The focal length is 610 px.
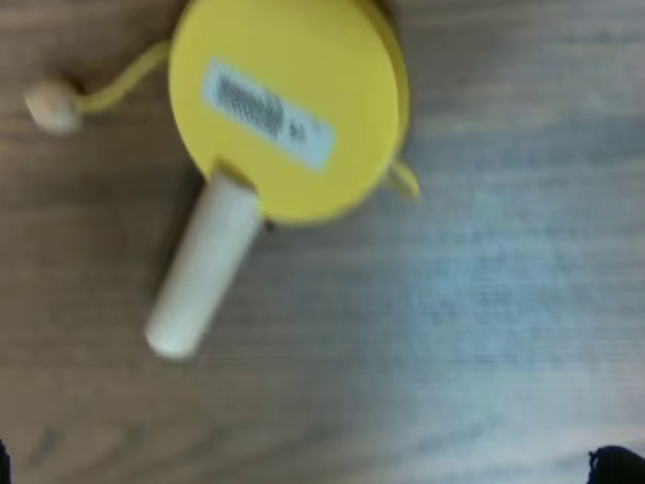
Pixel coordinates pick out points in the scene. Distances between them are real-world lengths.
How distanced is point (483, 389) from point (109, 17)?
13.5 cm

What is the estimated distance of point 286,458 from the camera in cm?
19.8

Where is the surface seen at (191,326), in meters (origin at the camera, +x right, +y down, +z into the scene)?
(-0.034, 0.021, 0.154)

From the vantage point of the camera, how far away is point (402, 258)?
0.502 ft

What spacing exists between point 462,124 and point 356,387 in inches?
3.31

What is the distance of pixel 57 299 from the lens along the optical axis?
0.573 feet

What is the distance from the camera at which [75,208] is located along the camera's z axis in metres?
0.16

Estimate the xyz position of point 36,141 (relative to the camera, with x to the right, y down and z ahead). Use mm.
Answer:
(-71, -25, 149)

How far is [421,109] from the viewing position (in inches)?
5.23

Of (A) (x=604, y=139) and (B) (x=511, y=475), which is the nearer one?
(A) (x=604, y=139)

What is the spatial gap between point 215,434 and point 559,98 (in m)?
0.14

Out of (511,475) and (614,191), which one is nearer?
(614,191)

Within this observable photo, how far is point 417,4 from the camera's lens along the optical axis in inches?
4.80

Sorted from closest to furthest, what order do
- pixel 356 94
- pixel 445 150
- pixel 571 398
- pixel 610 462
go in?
pixel 610 462
pixel 356 94
pixel 445 150
pixel 571 398

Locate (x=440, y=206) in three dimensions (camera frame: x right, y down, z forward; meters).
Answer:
(0.028, -0.008, 0.144)

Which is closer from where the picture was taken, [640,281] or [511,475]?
[640,281]

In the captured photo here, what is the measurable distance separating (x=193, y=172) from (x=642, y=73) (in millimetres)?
100

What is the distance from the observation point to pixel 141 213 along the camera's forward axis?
0.16m

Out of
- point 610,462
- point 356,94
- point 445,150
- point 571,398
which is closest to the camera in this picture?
point 610,462

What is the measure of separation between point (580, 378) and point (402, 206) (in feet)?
0.23

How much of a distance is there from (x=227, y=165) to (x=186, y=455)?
0.392 ft

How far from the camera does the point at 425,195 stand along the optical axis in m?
0.14

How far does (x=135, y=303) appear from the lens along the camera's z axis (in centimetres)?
17.2
